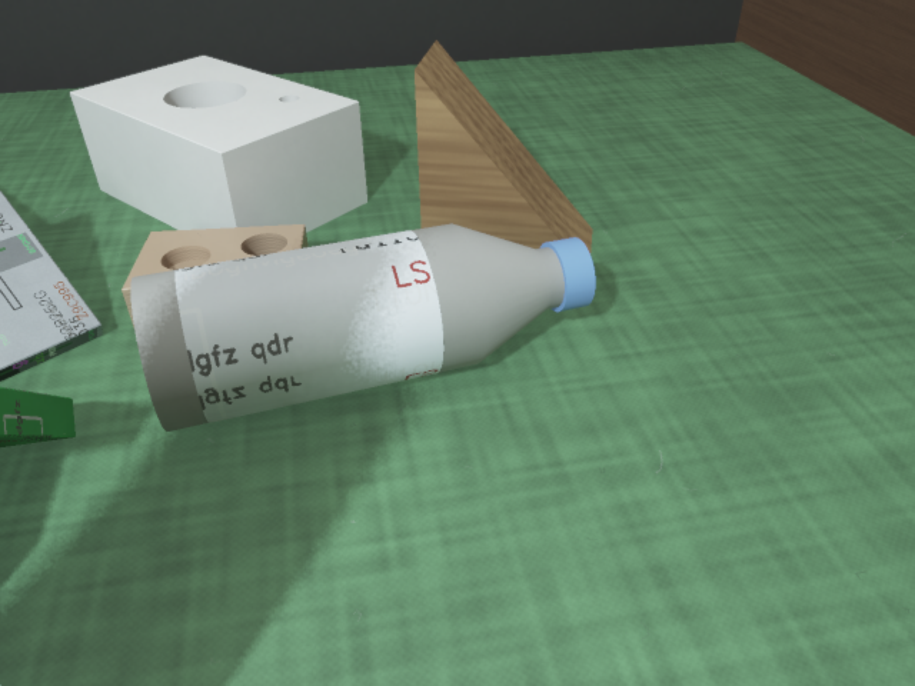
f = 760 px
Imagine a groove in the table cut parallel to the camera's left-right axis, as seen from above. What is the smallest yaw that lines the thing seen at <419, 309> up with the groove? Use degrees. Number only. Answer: 19
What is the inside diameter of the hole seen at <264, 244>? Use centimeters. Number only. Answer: 2.1
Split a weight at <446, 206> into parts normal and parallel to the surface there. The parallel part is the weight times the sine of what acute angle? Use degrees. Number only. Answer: 90
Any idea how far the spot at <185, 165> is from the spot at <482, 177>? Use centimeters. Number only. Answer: 15.2
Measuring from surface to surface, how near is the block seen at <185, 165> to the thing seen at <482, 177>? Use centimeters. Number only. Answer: 4.8
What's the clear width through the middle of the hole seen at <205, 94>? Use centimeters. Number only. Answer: 4.5
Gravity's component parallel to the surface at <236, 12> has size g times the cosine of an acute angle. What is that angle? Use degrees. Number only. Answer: 0
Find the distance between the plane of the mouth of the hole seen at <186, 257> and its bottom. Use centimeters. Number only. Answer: 0.8
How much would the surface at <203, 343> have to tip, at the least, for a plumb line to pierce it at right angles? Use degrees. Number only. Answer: 55
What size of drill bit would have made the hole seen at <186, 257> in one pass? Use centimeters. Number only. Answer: 2.2
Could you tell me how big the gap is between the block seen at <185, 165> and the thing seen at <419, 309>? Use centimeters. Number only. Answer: 8.0
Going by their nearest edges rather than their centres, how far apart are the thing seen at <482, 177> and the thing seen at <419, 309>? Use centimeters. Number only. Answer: 3.5
